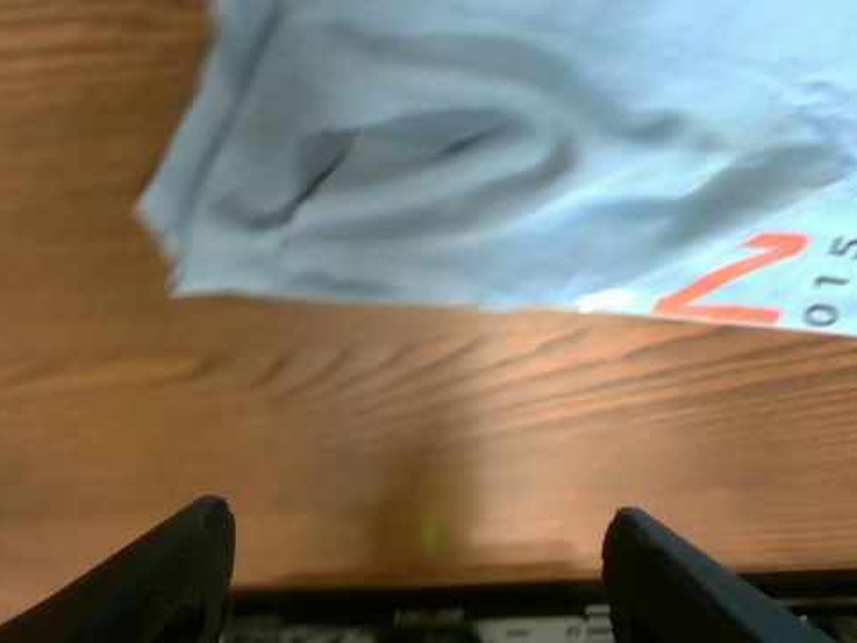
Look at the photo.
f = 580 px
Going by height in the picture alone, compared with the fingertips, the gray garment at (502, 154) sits higher.
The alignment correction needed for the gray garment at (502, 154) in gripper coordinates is 1.1 inches right and 1.4 inches up.
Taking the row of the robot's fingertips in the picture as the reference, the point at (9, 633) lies below it.
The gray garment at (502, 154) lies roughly 6.0 inches from the fingertips.
